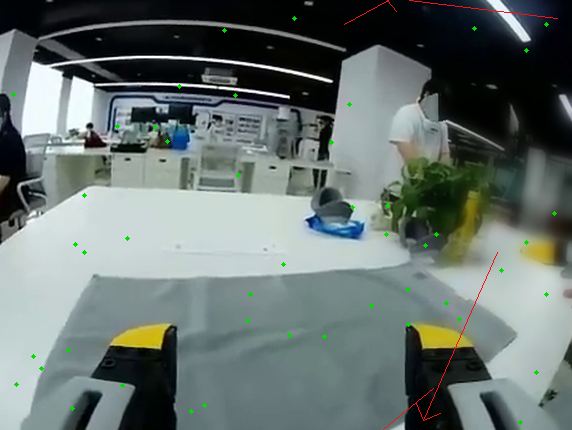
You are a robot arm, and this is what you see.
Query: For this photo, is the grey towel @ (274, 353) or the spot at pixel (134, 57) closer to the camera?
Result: The grey towel @ (274, 353)
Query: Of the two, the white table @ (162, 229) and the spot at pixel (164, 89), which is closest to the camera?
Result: The white table @ (162, 229)
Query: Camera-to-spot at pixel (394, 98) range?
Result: ~3.17 m
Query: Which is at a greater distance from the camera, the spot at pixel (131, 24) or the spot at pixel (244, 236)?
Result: The spot at pixel (131, 24)
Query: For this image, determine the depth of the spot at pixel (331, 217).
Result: ~0.77 m
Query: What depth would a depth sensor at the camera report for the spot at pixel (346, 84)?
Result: ~3.86 m
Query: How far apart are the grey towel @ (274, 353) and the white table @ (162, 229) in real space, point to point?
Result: ~0.47 m
